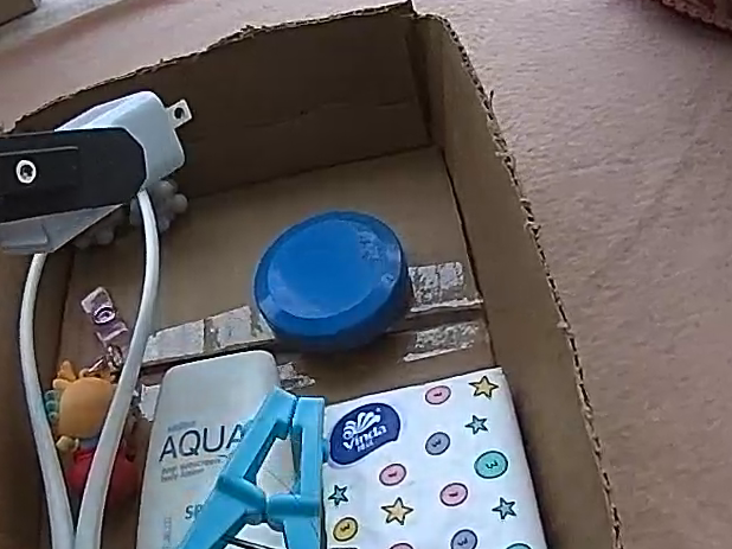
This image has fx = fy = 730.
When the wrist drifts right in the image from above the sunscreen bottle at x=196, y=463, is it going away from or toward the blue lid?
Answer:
Toward.
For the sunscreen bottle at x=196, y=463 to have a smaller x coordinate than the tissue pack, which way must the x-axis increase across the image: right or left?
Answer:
Right.
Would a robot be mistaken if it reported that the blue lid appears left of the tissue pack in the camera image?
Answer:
No.
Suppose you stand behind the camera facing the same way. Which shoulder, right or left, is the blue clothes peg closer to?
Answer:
Left.
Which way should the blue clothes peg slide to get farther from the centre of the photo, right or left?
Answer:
Left.
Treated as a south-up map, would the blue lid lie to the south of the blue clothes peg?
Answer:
Yes.
